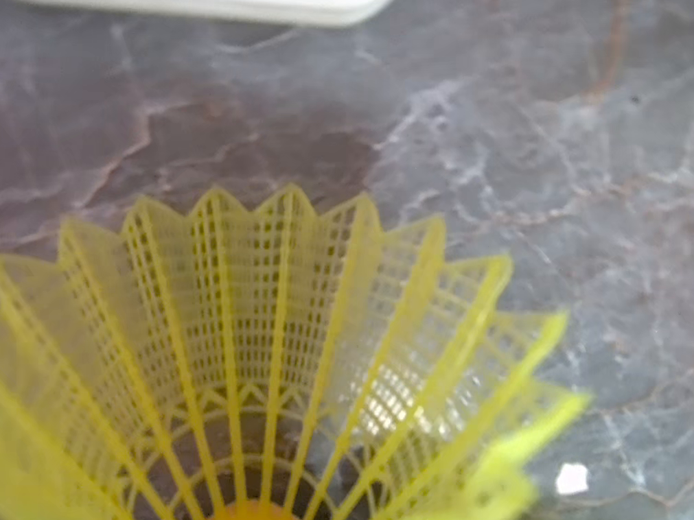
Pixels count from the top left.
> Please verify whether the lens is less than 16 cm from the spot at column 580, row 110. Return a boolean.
true
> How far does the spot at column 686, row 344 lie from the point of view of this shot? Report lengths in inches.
roughly 4.1 in
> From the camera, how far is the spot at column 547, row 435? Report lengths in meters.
roughly 0.102 m
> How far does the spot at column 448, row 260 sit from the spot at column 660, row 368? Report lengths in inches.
roughly 1.9 in
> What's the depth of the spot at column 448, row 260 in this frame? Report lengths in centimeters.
roughly 9.1 cm
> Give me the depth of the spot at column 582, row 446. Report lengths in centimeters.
roughly 10.5 cm
